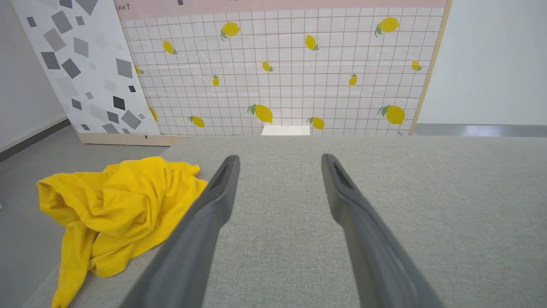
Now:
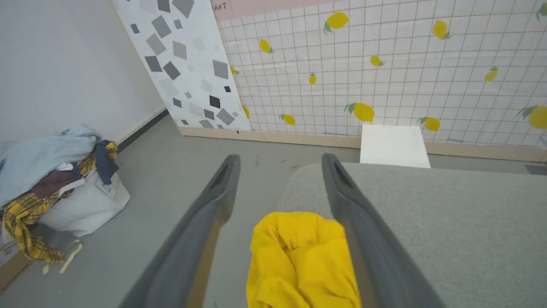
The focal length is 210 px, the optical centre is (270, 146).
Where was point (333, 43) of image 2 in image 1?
[230, 49]
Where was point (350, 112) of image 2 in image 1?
[252, 113]
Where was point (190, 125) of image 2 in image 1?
[92, 130]
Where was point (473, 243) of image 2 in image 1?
[292, 170]
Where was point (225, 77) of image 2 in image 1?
[130, 76]
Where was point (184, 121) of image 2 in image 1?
[85, 126]
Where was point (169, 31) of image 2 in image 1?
[70, 27]
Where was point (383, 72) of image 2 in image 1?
[273, 77]
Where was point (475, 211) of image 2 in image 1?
[302, 152]
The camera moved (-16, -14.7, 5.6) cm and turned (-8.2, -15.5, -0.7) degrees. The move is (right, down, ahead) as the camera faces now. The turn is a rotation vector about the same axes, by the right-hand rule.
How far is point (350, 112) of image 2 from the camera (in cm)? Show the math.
In image 1: (252, 113)
Lens distortion: small
Corrected for the turn = (252, 113) rotated by (8.2, 15.5, 0.7) degrees = (310, 81)
Disparity in x = 310 - 350 = -40 px
Pixels from centre = 310 - 270 = 40 px
Depth = (focal length * move right - pixels from centre * move ahead) / disparity = (210 * (-16) - 40 * 5.6) / (-40) = (-3360 - 224) / (-40) = -3584 / (-40) = 89.6 cm
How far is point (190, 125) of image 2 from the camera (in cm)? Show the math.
In image 1: (92, 130)
Lens distortion: small
Corrected for the turn = (92, 130) rotated by (8.2, 15.5, 0.7) degrees = (171, 103)
Disparity in y = 103 - 125 = -22 px
Pixels from centre = 103 - 146 = -43 px
Depth = (focal length * move down - pixels from centre * move ahead) / disparity = (210 * (-14.7) - (-43) * 5.6) / (-22) = (-3087 - (-240.8)) / (-22) = -2846.2 / (-22) = 129.4 cm
